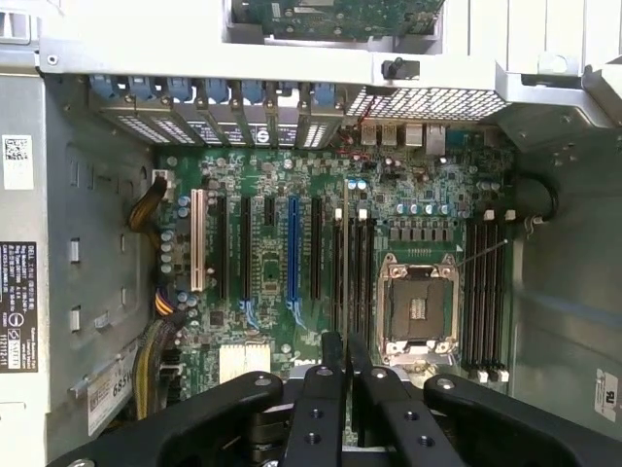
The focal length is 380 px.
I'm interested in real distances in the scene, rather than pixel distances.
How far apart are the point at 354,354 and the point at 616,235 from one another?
9.14 inches

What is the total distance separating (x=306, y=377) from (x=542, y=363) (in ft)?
1.001

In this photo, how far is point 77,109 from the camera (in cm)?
21.0

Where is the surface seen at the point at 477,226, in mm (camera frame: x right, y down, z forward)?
(154, -11, 351)

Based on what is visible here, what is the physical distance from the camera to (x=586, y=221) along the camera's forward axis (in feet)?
0.914

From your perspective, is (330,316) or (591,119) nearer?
(591,119)

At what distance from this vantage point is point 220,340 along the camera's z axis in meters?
0.340

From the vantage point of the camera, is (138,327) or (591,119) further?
(138,327)

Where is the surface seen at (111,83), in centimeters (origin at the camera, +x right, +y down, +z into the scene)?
(-10.8, -8.4, 20.6)

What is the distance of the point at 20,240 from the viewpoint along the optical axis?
184 millimetres

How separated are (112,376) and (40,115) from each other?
175 millimetres

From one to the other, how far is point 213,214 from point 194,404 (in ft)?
0.842

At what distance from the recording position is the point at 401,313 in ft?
1.157

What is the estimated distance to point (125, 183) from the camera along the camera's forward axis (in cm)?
28.2

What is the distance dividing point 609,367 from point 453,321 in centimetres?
12.2

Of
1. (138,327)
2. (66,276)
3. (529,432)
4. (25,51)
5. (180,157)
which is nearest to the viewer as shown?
(529,432)

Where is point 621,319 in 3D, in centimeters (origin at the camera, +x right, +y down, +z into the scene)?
(20.7, 5.4, 25.1)

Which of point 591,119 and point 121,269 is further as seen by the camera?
point 121,269

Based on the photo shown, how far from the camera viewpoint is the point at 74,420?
21.5 centimetres

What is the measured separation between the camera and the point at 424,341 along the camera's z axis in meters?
0.355

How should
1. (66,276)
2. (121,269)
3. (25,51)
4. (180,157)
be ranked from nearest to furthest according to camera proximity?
1. (25,51)
2. (66,276)
3. (121,269)
4. (180,157)

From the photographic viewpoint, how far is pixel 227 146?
33.4cm

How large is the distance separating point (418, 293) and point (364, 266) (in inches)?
2.24
